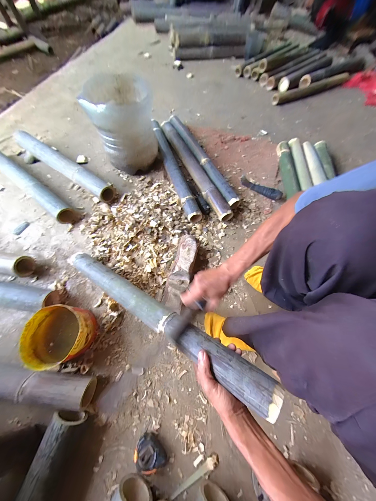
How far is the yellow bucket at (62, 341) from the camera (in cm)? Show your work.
Endpoints: (19, 337), (95, 337)
True size: about 22.2 cm
Size in the image = 95 - 19 = 76 px
Focal length: about 160 px
Depth = focal length * true size / size in the image = 160 * 22.2 / 76 = 46.7 cm
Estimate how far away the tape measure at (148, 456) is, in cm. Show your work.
Endpoints: (150, 431), (150, 474)
True size: about 10.8 cm
Size in the image = 474 - 431 = 43 px
Depth = focal length * true size / size in the image = 160 * 10.8 / 43 = 40.2 cm
